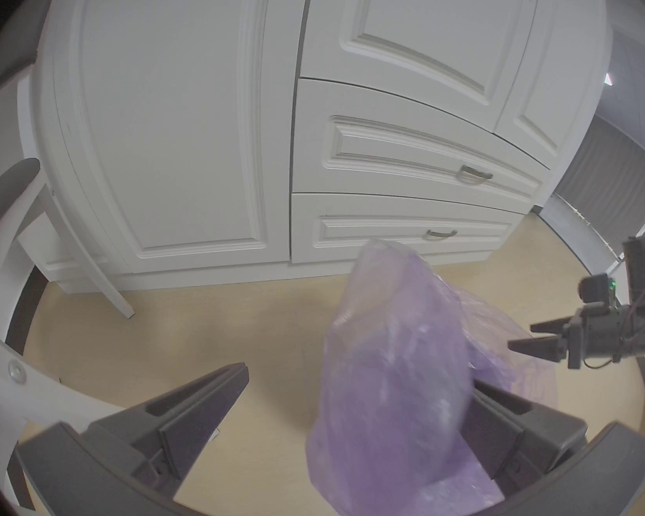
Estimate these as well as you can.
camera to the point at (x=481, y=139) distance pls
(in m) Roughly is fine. approx. 0.30 m
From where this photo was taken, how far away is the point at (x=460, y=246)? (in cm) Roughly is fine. approx. 57 cm
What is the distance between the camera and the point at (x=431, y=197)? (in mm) approx. 404 mm
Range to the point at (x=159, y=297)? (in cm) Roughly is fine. approx. 46 cm
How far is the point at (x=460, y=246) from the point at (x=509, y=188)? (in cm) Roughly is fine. approx. 24 cm
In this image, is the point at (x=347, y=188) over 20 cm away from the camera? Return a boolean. true
